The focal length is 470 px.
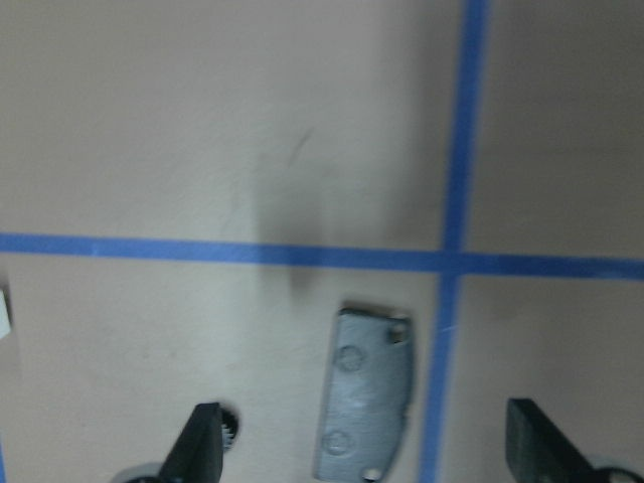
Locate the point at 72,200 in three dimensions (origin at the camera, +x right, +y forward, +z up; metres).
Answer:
(-0.120, 0.223, 0.020)

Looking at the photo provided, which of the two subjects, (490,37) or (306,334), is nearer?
(490,37)

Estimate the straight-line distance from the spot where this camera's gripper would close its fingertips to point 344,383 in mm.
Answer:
63

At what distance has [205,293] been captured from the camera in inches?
8.95

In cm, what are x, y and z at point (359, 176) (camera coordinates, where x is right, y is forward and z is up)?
(1.6, 20.8, 3.0)

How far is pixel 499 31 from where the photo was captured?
0.19 m

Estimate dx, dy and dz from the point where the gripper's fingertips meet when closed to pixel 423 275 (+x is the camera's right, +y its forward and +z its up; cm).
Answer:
(3.3, 5.6, 4.3)

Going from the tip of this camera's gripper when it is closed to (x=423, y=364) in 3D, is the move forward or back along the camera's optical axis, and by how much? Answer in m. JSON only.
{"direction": "forward", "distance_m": 0.065}

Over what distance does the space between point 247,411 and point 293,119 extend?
147mm

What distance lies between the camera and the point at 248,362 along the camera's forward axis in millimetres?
234

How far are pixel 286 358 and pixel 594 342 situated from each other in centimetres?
14.5

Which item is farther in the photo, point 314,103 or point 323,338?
point 323,338

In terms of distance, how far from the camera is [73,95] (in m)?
0.21

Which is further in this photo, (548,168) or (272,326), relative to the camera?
(272,326)

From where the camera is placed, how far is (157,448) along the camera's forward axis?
0.25m

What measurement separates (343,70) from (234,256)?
3.82 inches

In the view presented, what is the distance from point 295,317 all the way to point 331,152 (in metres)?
0.08

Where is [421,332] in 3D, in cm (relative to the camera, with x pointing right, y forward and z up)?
(4.6, 22.2, -4.2)

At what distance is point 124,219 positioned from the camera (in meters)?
0.22

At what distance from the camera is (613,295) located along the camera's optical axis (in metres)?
0.21

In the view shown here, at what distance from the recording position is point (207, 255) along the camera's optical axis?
8.78 inches

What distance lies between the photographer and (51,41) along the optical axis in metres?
0.21

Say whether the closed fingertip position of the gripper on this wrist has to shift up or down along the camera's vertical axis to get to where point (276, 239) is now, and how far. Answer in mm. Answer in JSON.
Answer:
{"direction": "up", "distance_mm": 59}
